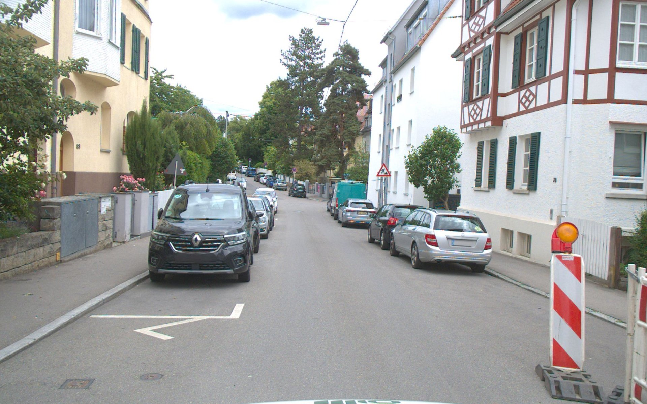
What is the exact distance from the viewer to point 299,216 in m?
36.7

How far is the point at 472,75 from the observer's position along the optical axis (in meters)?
20.3

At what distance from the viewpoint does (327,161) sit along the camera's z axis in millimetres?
63428

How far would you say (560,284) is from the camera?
518cm

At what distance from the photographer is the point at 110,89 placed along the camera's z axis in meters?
19.0

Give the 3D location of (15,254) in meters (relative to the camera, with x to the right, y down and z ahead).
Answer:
(-5.12, 0.87, 8.89)

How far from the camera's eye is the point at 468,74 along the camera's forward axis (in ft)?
67.2

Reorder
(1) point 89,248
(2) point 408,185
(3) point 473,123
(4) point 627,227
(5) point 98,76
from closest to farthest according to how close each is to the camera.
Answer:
(1) point 89,248 → (4) point 627,227 → (5) point 98,76 → (3) point 473,123 → (2) point 408,185

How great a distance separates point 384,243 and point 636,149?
7.65 meters

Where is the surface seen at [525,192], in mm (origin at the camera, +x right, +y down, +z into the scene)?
(5719, -164, 15848)

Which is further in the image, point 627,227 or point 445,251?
point 627,227

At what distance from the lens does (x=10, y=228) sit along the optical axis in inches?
384

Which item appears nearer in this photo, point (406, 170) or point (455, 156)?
point (455, 156)

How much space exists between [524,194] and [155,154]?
1304cm

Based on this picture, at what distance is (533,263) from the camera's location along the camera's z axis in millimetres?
14445

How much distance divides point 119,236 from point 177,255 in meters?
6.50

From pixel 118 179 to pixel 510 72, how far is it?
1430 cm

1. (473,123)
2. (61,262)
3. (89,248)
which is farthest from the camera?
(473,123)

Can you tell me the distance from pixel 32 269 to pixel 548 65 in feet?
43.8

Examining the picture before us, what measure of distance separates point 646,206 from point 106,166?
16.6m

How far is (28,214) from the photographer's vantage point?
10112 mm

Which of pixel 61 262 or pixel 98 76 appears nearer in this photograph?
pixel 61 262

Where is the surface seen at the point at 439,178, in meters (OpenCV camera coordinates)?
(5.26, -0.92, 25.94)
